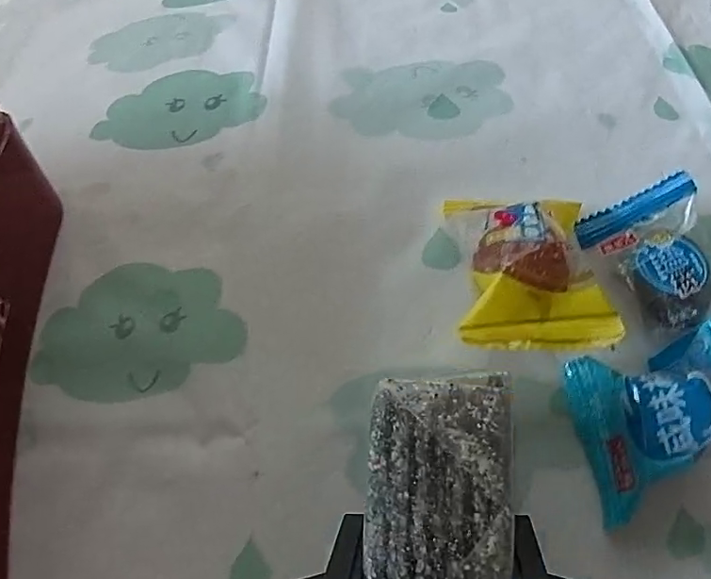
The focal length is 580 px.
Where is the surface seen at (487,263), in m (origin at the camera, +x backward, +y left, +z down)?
(-0.143, -0.033, -0.007)

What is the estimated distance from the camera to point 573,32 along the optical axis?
0.23 meters

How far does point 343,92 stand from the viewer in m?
0.20

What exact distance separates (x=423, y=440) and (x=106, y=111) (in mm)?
183

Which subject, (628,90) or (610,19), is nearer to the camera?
(628,90)

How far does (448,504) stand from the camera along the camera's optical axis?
0.09 meters

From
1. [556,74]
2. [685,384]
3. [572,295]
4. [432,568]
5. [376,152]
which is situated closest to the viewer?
[432,568]

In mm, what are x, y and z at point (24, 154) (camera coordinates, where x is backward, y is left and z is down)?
(-156, 103, -45)

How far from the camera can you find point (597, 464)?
12.9 centimetres

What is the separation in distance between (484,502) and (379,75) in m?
0.17

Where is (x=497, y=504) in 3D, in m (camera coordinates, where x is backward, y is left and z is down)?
(-0.093, -0.024, 0.037)

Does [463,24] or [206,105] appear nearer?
[206,105]

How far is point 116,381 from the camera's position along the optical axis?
0.493ft

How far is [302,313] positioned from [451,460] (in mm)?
72

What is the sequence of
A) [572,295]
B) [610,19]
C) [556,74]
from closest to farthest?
[572,295]
[556,74]
[610,19]

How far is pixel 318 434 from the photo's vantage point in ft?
0.46

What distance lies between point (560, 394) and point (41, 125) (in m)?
0.22

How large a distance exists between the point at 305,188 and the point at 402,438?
102 mm

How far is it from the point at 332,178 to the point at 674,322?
111 millimetres

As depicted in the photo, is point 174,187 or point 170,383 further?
point 174,187

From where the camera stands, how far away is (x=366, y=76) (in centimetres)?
20.8

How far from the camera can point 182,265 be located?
168mm

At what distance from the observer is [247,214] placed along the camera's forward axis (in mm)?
177
